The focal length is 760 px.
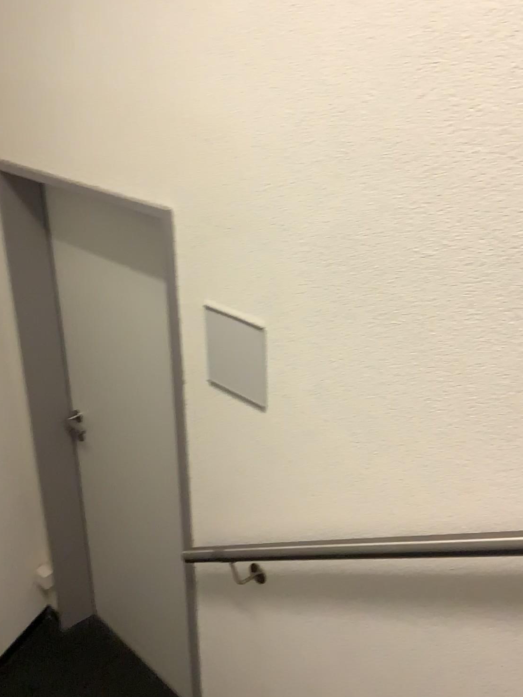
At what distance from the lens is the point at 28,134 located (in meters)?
2.18

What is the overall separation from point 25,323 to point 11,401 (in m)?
0.34

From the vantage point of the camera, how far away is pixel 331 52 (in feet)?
4.35

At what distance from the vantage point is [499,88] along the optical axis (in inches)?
44.6

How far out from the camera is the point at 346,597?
1790 mm

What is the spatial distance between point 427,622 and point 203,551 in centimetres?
76

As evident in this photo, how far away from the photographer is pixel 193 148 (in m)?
1.68

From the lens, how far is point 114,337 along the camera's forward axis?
97.1 inches

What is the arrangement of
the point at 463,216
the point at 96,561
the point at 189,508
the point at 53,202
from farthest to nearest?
the point at 96,561 > the point at 53,202 > the point at 189,508 > the point at 463,216

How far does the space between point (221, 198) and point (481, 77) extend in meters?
0.67

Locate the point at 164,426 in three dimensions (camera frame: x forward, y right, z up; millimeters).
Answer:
(2380, -304, -243)

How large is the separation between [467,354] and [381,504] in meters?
0.43

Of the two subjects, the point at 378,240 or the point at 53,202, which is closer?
the point at 378,240

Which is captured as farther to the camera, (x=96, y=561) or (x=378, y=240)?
(x=96, y=561)

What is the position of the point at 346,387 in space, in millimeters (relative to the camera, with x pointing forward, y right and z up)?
(1569, 174, -79)

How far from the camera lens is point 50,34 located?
6.36 ft

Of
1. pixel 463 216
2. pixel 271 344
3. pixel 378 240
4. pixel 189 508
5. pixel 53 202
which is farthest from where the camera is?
pixel 53 202

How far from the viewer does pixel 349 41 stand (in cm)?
129

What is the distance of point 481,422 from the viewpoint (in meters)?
1.36

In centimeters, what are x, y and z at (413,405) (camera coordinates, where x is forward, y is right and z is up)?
(146, 29, -11)

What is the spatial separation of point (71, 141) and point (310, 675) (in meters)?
1.54

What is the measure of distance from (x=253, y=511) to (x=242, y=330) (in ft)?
1.64

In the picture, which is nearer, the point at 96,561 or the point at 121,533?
the point at 121,533
